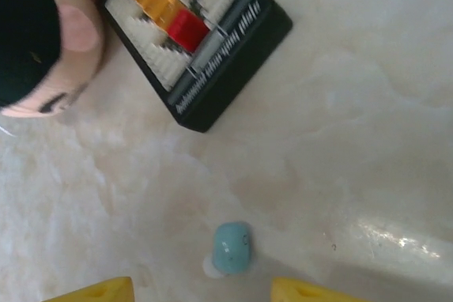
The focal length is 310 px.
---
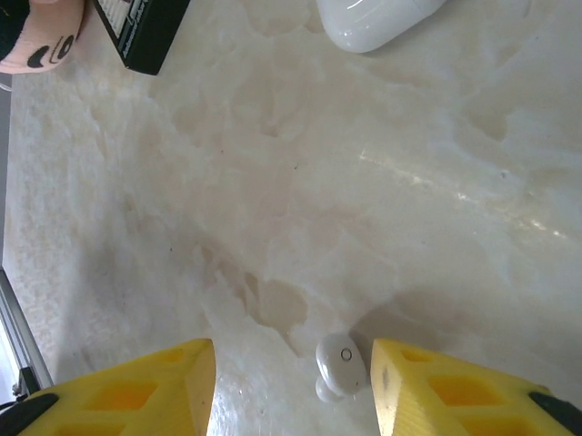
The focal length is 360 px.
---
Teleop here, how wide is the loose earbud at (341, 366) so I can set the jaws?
about 0.6 inches
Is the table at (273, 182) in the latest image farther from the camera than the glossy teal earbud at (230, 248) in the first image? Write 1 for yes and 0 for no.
1
